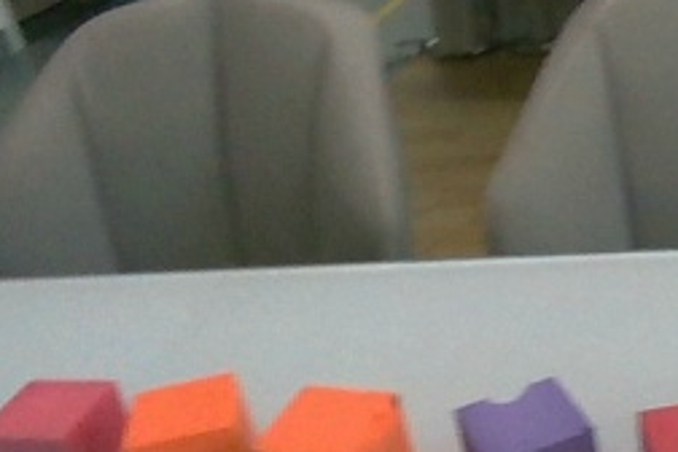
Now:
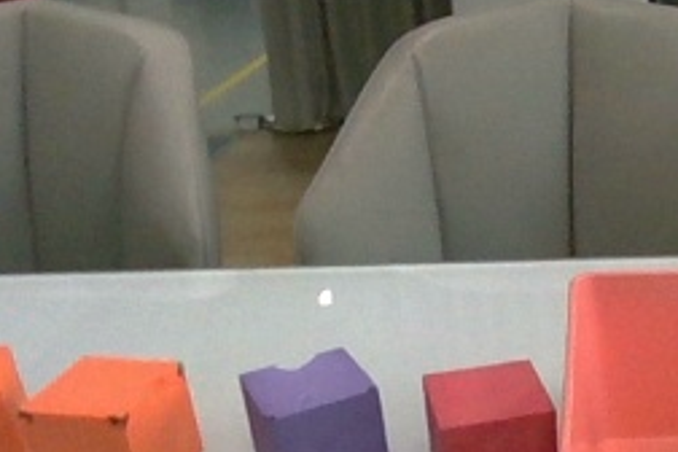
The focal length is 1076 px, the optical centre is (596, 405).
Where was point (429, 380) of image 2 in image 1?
[645, 417]
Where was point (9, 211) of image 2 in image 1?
[212, 195]
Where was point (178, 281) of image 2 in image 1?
[377, 276]
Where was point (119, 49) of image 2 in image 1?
[306, 31]
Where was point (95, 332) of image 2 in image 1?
[303, 336]
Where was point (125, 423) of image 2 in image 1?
out of view
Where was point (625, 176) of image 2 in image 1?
out of view
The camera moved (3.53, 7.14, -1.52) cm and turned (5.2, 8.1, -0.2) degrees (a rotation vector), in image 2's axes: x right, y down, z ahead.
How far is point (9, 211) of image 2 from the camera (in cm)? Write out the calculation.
Match in image 1: (212, 195)
Lens distortion: too large to triangulate
Depth ~ 107.4 cm
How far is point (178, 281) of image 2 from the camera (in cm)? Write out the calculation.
Match in image 1: (377, 276)
Lens distortion: small
Without the rotation = (377, 276) rotated by (-5.2, -8.1, 0.2) degrees = (215, 370)
Disparity in y = 370 - 281 = 89 px
Pixels from centre = 370 - 405 = -35 px
Depth = (focal length * move down - pixels from centre * move ahead) / disparity = (1076 * 7.14 - (-35) * (-1.52)) / 89 = (7682.64 - 53.2) / 89 = 7629.44 / 89 = 85.7 cm
